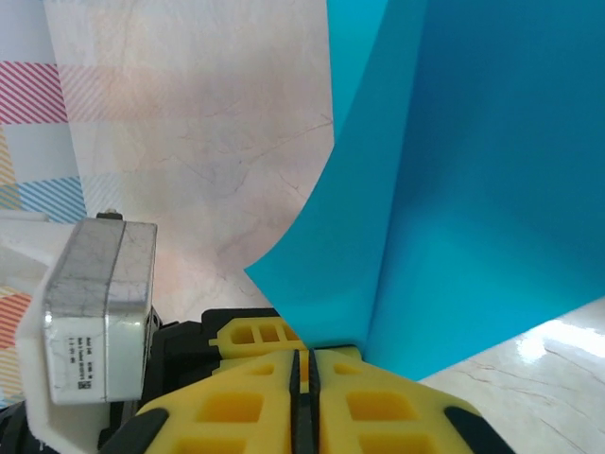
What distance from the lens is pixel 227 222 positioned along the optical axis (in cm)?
24.1

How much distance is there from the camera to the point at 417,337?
0.142 meters

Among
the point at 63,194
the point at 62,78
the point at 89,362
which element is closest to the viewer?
the point at 89,362

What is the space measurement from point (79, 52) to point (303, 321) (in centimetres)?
44.9

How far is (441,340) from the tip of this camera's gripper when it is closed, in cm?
6.6

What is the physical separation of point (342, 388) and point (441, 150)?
0.082 meters

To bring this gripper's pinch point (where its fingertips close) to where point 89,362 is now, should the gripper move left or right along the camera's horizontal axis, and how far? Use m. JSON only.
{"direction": "left", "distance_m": 0.055}

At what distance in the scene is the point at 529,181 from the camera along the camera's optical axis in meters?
0.101

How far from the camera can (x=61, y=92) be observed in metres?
0.547

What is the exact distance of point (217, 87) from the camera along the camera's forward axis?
21.5 cm

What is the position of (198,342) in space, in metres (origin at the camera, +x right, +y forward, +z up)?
(-0.041, 0.151, -0.047)

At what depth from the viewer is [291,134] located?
176 millimetres

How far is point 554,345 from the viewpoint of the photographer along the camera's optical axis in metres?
0.108

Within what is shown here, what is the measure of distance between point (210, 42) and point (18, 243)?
15.5cm

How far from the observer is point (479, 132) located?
0.108 meters

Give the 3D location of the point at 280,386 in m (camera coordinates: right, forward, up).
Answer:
(-0.003, 0.071, -0.030)

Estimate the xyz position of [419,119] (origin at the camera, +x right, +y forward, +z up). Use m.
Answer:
(0.039, 0.120, 0.035)

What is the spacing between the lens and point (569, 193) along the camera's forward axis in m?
0.095

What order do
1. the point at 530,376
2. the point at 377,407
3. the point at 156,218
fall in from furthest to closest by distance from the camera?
the point at 156,218 → the point at 530,376 → the point at 377,407

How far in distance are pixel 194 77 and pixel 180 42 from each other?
1.06 inches

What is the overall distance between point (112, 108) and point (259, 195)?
252 millimetres

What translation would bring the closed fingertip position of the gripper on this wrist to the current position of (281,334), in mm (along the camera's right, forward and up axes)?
(-9, 69, -11)

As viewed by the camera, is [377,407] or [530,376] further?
[530,376]

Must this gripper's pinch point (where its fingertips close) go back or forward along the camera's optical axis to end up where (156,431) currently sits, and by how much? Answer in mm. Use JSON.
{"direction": "back", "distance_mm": 36}

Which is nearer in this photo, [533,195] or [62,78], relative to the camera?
[533,195]

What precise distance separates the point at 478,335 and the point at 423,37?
97mm
